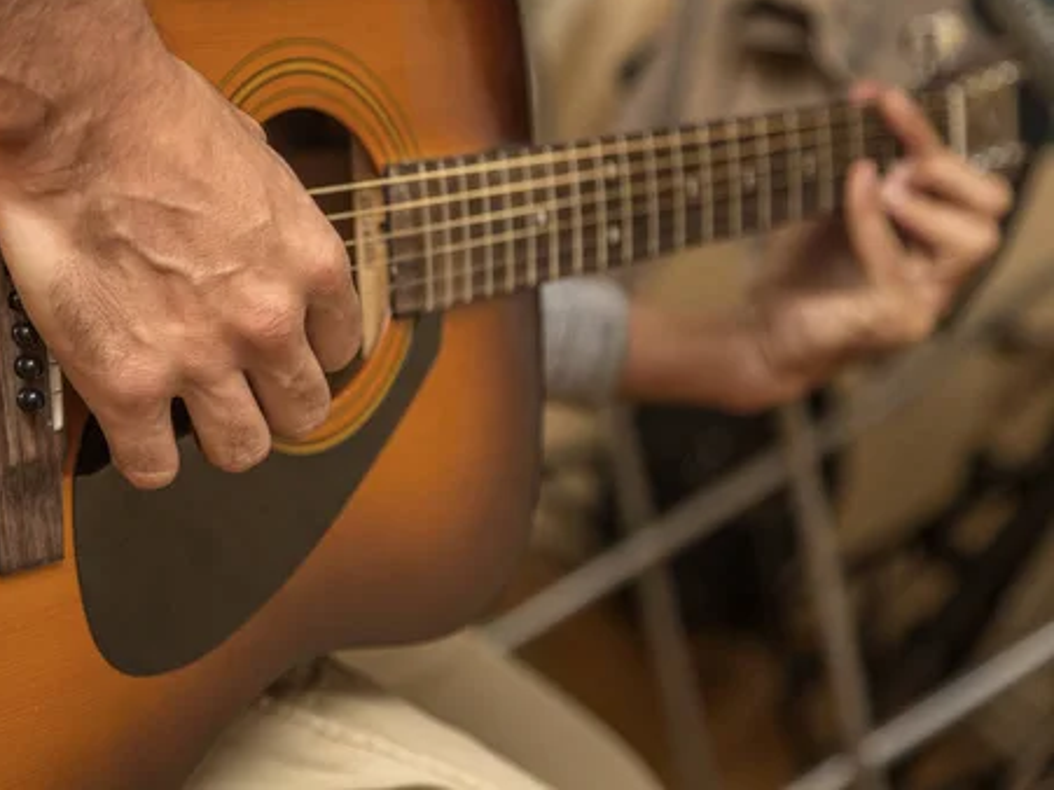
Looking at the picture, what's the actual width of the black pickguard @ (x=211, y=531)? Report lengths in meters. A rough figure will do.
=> around 0.09 m
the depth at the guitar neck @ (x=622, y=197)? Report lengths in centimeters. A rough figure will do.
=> around 85 cm
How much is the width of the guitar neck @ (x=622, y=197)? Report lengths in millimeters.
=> around 53 mm
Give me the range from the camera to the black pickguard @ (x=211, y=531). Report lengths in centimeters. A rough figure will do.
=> around 73 cm
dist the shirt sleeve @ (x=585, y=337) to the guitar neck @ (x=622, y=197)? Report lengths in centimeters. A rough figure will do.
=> around 20 cm
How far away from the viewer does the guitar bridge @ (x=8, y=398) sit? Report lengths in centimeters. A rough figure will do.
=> around 67 cm
